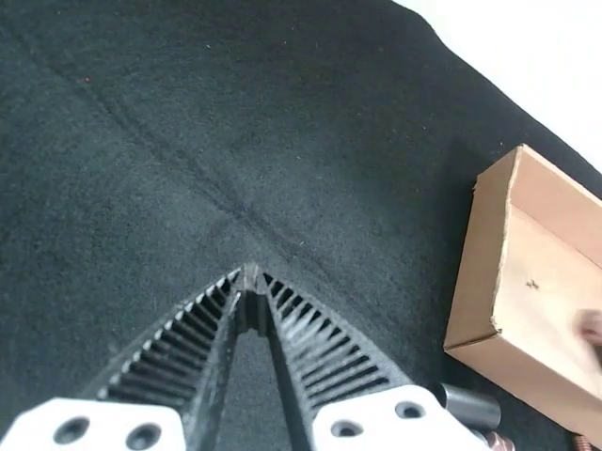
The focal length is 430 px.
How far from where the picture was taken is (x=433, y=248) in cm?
26.7

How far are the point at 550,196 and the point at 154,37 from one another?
0.950ft

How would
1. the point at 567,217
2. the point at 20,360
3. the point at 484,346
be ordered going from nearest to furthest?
the point at 20,360 < the point at 484,346 < the point at 567,217

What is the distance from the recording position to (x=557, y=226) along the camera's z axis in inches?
12.85

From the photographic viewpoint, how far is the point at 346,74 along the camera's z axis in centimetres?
31.9

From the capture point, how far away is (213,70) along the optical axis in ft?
0.855

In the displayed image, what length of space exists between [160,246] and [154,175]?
38 mm

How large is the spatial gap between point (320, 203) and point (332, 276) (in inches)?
1.75

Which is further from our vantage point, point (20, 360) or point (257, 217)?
point (257, 217)

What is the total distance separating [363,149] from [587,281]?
7.96 inches

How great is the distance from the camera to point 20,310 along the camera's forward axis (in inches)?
6.17

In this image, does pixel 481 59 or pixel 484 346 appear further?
pixel 481 59

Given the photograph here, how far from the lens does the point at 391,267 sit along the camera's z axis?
0.244 meters

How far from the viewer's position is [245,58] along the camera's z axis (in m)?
0.278

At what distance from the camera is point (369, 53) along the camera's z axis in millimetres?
348

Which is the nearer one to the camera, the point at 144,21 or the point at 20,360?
the point at 20,360

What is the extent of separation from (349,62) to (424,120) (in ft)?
0.242

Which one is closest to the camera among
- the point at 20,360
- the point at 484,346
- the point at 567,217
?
the point at 20,360

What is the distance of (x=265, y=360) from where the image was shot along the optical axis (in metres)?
0.186

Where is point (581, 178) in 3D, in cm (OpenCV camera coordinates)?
(27.2, -3.8, 40.3)

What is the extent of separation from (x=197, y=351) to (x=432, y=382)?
6.45 inches

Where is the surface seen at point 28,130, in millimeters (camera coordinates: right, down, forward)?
(-118, -40, 192)

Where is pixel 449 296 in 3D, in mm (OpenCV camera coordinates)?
(93, 46, 254)
